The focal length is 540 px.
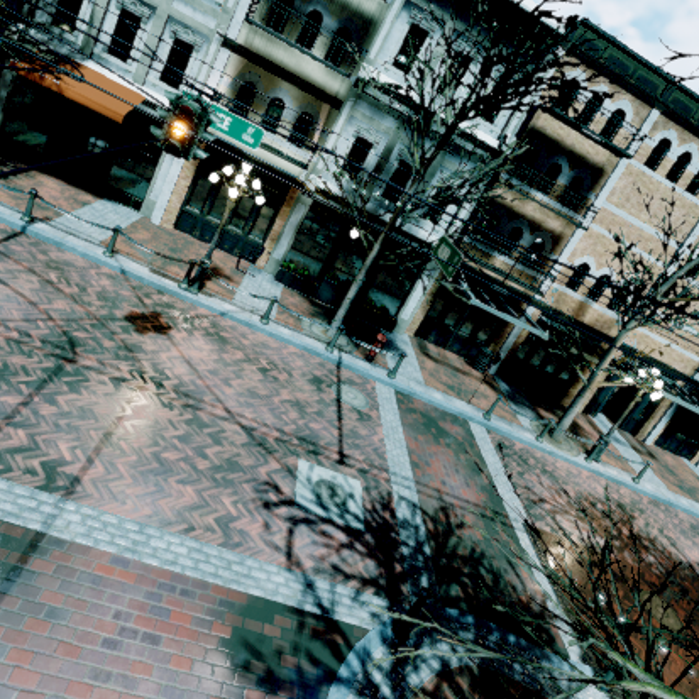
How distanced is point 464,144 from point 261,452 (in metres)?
10.8

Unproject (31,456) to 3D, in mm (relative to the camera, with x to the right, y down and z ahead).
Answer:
(-4411, 1449, 8067)

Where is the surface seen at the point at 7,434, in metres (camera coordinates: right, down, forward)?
(-4.83, 1.16, 8.20)

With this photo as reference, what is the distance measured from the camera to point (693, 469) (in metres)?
22.6

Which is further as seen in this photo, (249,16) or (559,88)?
(249,16)

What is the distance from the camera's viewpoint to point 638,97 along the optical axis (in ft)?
55.2

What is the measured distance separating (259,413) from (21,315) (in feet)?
15.9

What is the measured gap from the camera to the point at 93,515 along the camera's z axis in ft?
25.2

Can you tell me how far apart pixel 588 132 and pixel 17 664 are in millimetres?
19180

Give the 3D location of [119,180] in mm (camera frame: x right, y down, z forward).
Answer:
(-7358, -5519, 17623)

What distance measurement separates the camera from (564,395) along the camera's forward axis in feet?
71.4

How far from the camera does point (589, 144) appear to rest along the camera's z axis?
17516 mm

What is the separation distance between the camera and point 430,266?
1878cm

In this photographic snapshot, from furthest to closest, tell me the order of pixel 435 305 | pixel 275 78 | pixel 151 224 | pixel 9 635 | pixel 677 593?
pixel 435 305
pixel 151 224
pixel 275 78
pixel 677 593
pixel 9 635

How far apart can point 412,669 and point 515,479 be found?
24.6 ft

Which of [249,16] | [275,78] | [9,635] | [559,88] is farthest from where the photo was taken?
[275,78]

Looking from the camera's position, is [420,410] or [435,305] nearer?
[420,410]

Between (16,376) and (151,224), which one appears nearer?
(16,376)

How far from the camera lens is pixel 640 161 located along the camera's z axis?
17.8 m

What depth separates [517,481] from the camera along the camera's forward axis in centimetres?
1433

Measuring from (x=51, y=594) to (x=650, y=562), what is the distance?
13.5 meters

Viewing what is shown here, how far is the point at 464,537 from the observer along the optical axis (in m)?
11.1

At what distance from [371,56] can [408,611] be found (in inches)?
592
